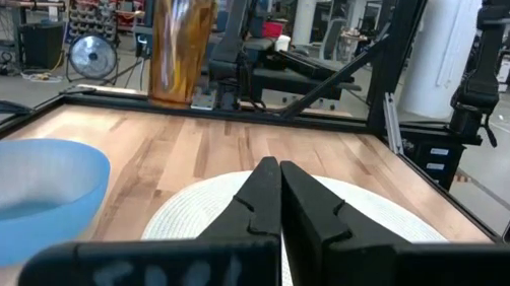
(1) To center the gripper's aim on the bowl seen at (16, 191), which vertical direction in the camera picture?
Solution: down
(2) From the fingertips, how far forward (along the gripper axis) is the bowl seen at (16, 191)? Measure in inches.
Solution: about 7.2 inches
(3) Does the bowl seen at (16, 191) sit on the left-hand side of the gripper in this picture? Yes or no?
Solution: yes
